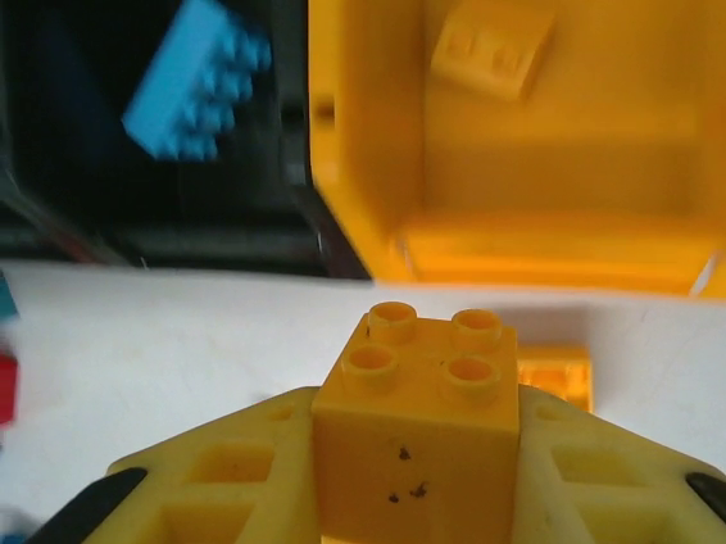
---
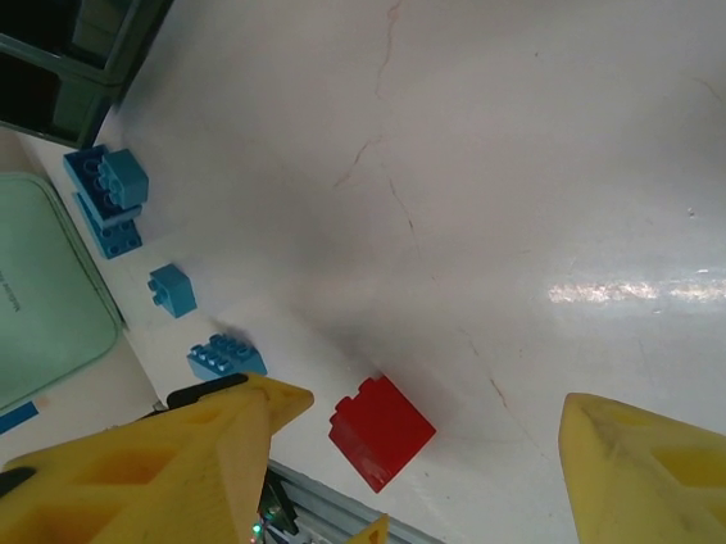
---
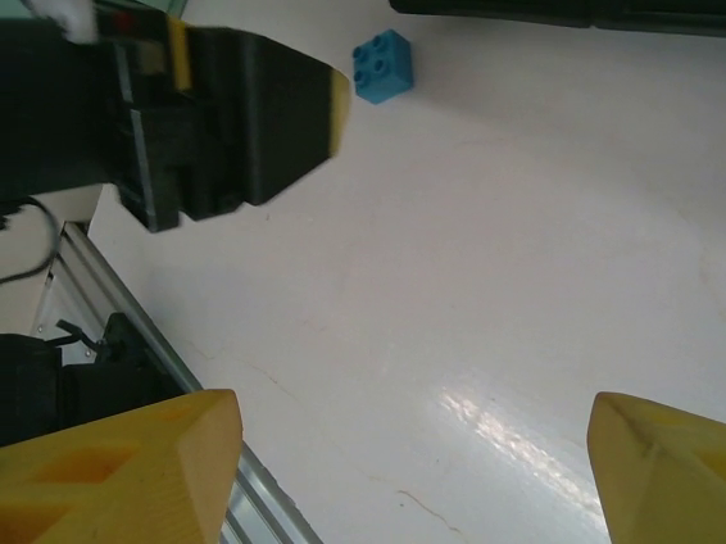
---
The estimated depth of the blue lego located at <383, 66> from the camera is 11.7 inches.
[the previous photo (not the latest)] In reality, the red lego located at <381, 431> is 1.7 inches wide.
